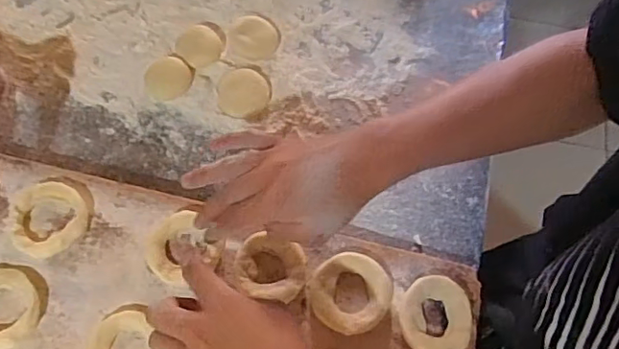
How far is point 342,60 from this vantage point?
2.006 feet

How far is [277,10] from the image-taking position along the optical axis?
62.2 cm

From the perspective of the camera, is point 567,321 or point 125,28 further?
point 125,28

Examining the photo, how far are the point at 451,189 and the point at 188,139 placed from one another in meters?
0.271

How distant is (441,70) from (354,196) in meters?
0.248

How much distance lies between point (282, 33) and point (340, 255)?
0.265 meters

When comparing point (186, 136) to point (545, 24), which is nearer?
point (186, 136)

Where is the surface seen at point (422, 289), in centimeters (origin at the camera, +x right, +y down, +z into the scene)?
(10.0, 10.1, 48.6)

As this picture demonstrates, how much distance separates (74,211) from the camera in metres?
0.505

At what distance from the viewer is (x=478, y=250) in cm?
53.0

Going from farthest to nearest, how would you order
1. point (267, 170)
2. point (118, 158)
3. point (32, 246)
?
point (118, 158), point (32, 246), point (267, 170)

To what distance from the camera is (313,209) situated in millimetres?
420

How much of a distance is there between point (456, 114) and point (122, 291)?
323 mm

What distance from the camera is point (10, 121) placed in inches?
22.21

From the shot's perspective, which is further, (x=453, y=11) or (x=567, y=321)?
(x=453, y=11)

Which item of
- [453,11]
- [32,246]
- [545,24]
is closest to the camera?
[32,246]

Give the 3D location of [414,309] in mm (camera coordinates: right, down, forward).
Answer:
(91, 117, 479)

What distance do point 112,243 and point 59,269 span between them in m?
0.050

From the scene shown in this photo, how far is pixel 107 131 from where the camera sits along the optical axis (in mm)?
568

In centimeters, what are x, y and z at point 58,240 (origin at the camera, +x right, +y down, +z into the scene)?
(-22.1, 5.8, 48.5)

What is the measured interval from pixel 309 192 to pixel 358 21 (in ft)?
0.943

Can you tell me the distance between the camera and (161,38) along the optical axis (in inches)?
23.79

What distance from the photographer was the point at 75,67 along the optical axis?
58.8 centimetres
